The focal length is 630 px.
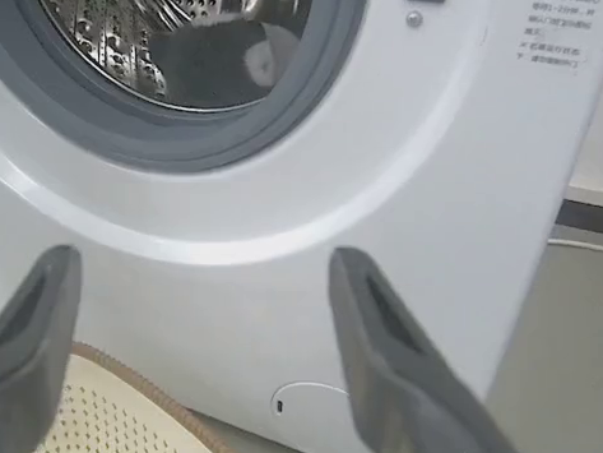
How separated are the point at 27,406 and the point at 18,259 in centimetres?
58.9

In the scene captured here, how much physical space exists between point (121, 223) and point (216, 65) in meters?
0.17

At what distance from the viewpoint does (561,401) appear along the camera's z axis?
75.6cm

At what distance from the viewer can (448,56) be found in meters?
0.38

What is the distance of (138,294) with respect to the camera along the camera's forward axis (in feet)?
1.89

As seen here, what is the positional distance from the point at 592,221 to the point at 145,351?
698 mm

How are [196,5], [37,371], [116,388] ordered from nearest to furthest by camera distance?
[37,371] < [116,388] < [196,5]

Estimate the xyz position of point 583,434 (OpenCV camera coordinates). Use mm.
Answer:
(296, 222, 722)

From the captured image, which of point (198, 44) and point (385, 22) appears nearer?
point (385, 22)

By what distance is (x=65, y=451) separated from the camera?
60.5cm

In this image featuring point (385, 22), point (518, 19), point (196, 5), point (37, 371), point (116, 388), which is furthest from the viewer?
point (196, 5)

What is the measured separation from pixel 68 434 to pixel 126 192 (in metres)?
0.27

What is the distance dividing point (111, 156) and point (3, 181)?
0.416 ft

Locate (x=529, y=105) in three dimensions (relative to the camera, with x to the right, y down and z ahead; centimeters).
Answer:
(12.2, -6.6, 36.7)

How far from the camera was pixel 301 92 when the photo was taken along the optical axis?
426mm

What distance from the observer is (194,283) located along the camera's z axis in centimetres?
54.3

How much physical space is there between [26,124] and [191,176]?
0.17m

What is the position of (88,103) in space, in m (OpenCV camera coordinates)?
(-0.185, -0.107, 0.524)

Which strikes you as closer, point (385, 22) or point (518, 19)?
point (518, 19)

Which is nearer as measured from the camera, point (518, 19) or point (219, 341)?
point (518, 19)

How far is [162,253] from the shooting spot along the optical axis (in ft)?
1.77

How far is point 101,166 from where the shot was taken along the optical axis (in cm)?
52.6

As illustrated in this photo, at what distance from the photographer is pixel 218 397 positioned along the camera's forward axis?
0.63 metres
